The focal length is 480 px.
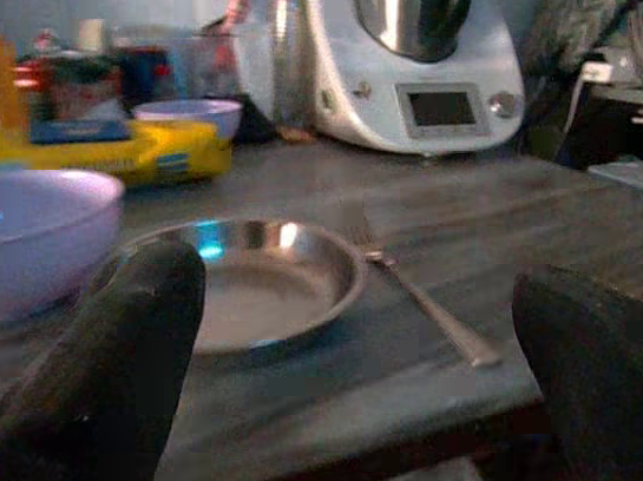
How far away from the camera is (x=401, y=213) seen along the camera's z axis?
42.7cm

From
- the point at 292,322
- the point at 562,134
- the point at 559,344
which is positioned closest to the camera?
the point at 559,344

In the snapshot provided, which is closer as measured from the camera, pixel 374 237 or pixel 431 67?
pixel 374 237

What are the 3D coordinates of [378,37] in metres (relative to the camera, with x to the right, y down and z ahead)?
(0.075, -0.270, 0.630)

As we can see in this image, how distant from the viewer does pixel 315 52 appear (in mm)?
641

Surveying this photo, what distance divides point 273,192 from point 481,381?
1.005ft

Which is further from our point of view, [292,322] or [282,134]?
[282,134]

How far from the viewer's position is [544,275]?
93 millimetres

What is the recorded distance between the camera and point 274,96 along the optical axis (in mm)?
755

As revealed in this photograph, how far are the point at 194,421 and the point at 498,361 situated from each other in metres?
0.151

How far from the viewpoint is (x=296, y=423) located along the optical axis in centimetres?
20.7

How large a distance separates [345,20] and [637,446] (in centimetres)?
64.1

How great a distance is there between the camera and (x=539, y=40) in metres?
0.829

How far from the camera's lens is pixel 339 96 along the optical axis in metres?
0.599

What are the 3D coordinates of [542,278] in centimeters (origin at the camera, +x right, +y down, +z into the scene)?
(4.3, 0.7, 9.2)

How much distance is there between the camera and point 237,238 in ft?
1.082

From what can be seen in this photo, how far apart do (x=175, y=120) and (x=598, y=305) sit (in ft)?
1.623

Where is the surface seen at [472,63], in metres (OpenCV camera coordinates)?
(0.204, -0.240, 0.641)

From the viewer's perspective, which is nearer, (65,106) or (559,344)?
(559,344)

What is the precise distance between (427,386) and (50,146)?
0.397 m

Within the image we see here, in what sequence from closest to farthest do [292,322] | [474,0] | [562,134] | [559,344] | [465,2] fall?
[559,344]
[292,322]
[465,2]
[474,0]
[562,134]

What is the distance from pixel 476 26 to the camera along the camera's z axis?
662mm

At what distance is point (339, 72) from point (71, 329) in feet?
1.896
